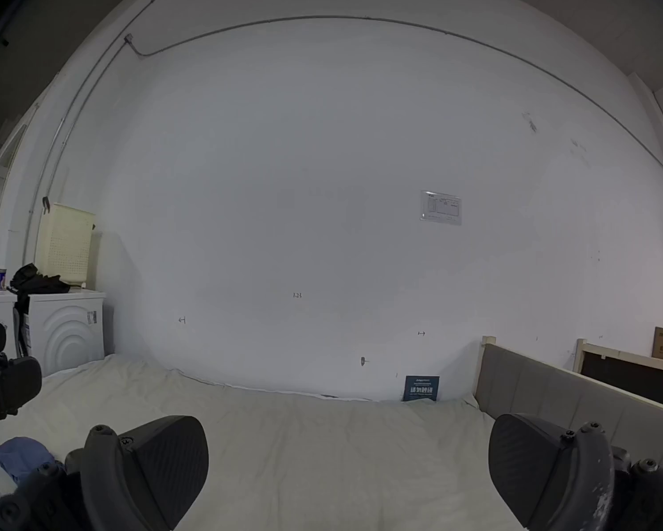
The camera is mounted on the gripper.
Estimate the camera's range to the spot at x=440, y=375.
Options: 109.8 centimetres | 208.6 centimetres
109.8 centimetres
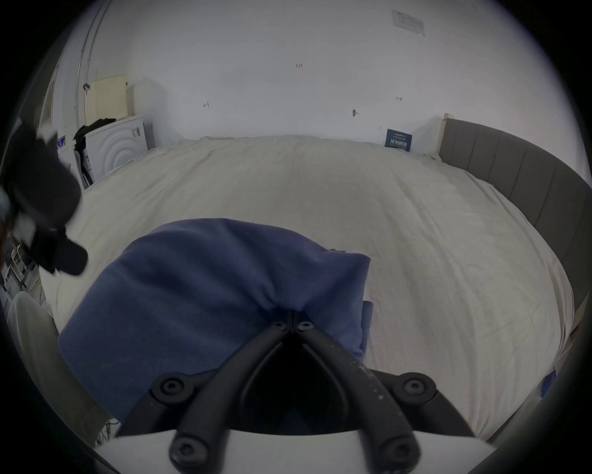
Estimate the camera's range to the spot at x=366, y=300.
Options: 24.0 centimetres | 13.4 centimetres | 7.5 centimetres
13.4 centimetres
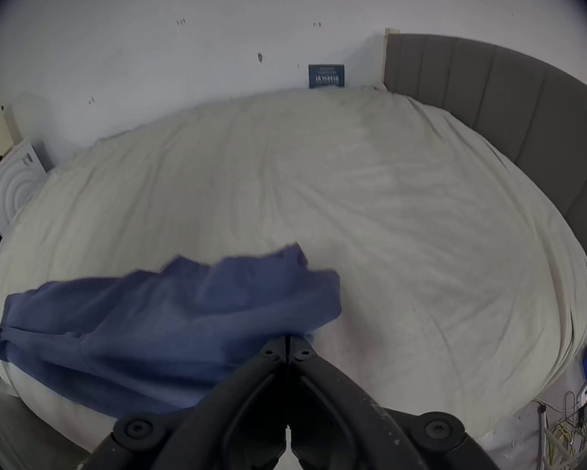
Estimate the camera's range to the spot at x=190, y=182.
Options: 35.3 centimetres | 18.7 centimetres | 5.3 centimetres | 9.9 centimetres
35.3 centimetres
